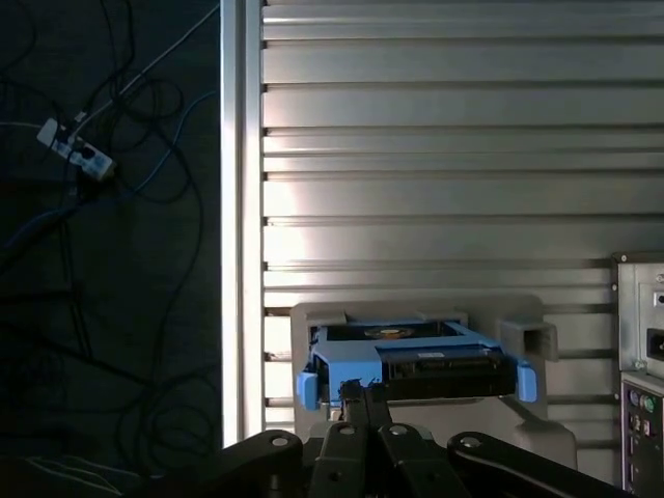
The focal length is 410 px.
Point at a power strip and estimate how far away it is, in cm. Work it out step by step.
Position in the image: (88, 158)
Opposite edges: (42, 127), (111, 175)
Size in the image = √((111 - 42)² + (175 - 127)²) = 84 px
Actual size ≈ 24.1 cm
Depth = focal length × actual size / size in the image = 410 × 24.1 / 84 = 117.6 cm
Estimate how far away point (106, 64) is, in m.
1.196
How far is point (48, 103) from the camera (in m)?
1.188
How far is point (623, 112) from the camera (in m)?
0.359
